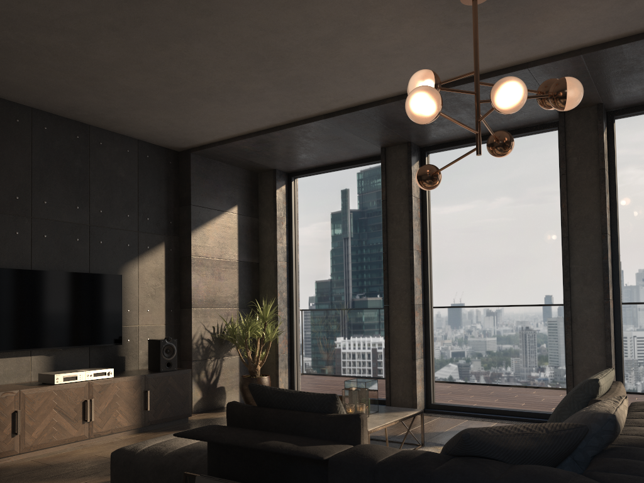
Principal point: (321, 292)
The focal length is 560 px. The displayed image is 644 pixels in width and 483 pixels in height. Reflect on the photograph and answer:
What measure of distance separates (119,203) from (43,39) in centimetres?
216

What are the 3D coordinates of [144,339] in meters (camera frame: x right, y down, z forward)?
(-1.93, 0.51, 6.04)

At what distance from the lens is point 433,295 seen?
6.28 metres

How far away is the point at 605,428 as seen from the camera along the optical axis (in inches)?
81.1

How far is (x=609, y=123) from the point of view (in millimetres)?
5286

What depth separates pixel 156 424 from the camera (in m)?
5.53

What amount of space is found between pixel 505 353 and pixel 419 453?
161 inches

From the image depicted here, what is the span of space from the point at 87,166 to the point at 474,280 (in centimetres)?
418

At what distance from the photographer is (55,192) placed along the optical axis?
525 cm

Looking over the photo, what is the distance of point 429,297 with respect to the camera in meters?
6.27

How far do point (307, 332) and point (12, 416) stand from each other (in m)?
3.69

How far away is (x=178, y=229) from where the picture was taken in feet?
21.3

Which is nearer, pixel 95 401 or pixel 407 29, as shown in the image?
pixel 407 29

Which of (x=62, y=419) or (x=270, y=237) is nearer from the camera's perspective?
(x=62, y=419)

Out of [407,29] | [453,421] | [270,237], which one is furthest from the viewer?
[270,237]

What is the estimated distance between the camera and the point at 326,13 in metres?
3.59

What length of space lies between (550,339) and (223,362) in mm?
3711

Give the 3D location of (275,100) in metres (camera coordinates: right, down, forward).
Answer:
(-0.42, -1.74, 5.04)

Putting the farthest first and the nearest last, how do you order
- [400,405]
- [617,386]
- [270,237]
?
1. [270,237]
2. [400,405]
3. [617,386]

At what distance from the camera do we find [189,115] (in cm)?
537

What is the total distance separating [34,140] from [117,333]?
1.98 meters

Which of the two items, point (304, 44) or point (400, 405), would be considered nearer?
point (304, 44)

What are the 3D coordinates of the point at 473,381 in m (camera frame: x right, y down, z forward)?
(1.64, 0.96, 6.00)
